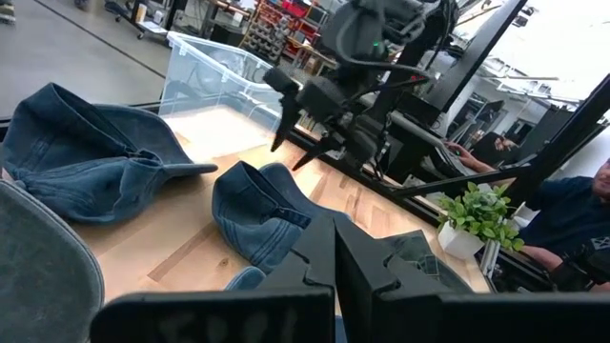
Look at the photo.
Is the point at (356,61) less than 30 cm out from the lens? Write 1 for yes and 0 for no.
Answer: 0
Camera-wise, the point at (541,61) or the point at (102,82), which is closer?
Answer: The point at (102,82)
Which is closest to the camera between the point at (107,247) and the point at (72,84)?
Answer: The point at (107,247)
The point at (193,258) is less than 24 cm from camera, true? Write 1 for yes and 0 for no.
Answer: 0
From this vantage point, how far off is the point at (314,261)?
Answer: 7.1 cm
